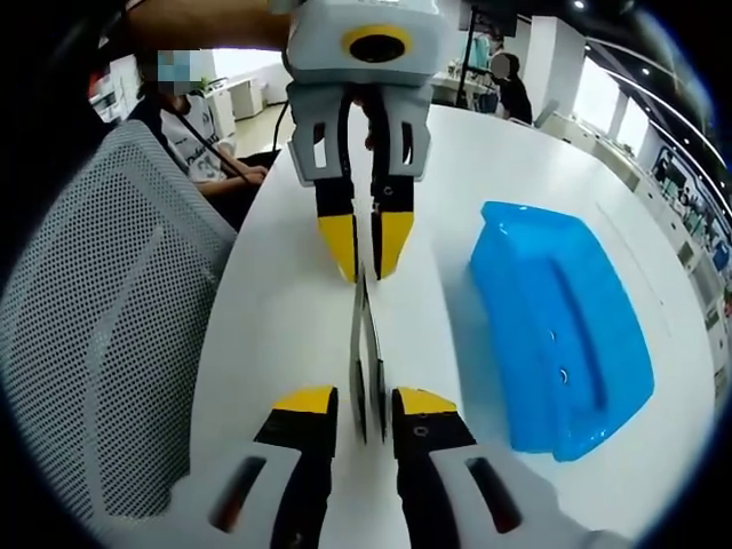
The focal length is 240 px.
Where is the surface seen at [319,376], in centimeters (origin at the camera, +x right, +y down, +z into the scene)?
(-2.9, 5.7, 13.1)

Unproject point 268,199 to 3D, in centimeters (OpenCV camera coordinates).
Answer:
(-10.8, -8.5, 23.2)

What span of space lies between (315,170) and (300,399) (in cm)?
11.6

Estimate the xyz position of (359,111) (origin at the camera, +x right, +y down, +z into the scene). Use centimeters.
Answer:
(-2.3, -37.6, 44.9)

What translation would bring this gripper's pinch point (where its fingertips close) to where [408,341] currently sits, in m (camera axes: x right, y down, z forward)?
(0.020, -0.023, 0.021)

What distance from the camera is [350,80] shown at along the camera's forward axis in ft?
0.329

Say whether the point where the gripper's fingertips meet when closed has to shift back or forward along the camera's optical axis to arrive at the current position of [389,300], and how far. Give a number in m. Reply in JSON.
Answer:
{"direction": "forward", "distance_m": 0.038}

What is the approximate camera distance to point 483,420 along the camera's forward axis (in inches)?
4.51

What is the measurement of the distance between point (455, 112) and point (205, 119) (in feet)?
2.416

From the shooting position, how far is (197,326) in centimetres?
16.7

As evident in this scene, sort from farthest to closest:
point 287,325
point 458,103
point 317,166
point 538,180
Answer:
point 458,103 > point 538,180 > point 287,325 > point 317,166

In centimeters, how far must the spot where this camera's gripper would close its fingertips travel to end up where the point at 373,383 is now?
0.5

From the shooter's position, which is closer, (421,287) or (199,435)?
(199,435)

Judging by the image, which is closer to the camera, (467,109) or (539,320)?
(539,320)

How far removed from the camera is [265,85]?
2.943 m

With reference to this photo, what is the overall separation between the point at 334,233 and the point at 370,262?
0.050 meters

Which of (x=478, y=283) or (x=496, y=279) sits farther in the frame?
(x=478, y=283)

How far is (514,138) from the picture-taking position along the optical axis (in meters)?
0.430

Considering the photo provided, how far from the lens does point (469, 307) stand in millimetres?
162

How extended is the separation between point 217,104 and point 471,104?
9.703ft

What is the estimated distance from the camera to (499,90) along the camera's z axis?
5.034 ft

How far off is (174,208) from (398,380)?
0.700 feet

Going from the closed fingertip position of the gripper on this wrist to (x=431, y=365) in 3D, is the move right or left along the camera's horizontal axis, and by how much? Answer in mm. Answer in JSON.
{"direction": "right", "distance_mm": 33}

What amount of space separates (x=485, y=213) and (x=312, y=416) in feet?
0.506

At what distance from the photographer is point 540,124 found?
1409 millimetres

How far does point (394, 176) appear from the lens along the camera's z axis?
13.1 cm

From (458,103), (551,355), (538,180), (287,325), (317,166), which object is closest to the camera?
(551,355)
